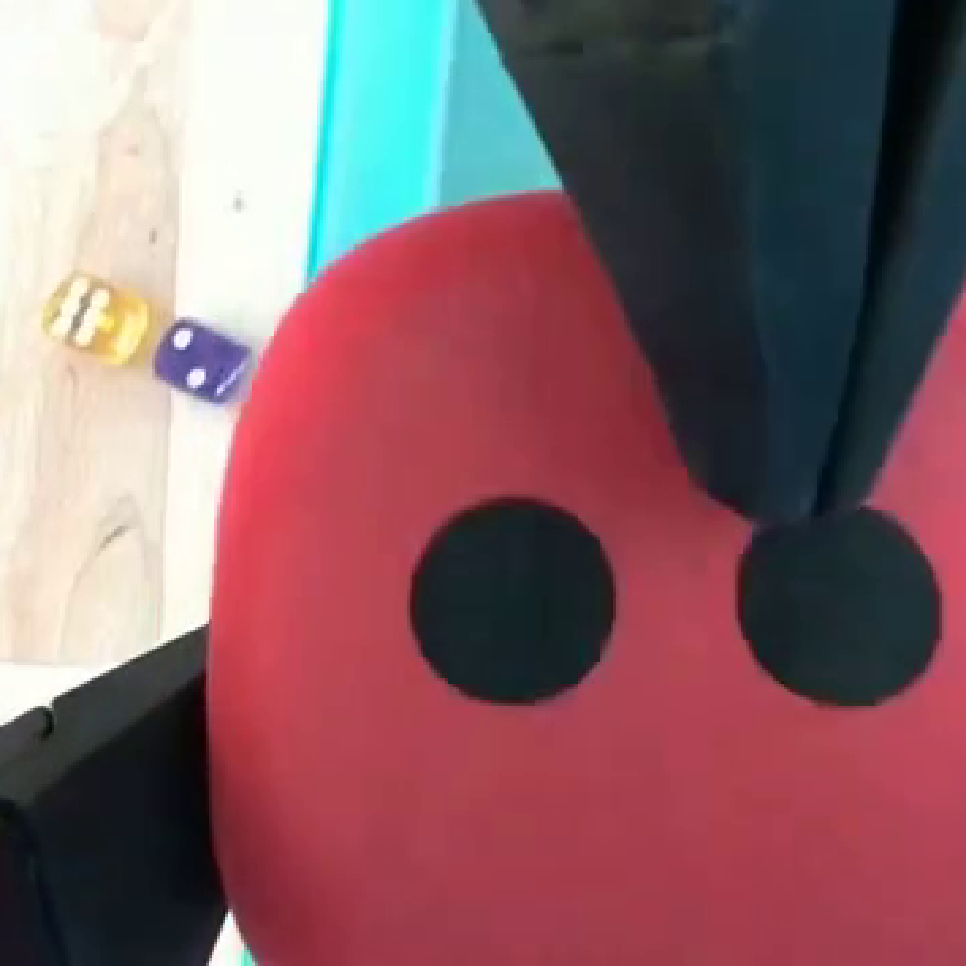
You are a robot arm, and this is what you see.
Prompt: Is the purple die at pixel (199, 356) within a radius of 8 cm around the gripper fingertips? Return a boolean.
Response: false

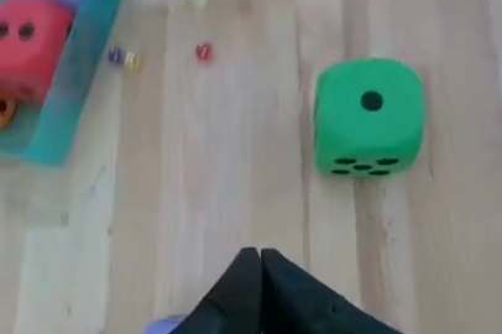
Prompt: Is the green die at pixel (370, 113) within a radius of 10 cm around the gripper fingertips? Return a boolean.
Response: false

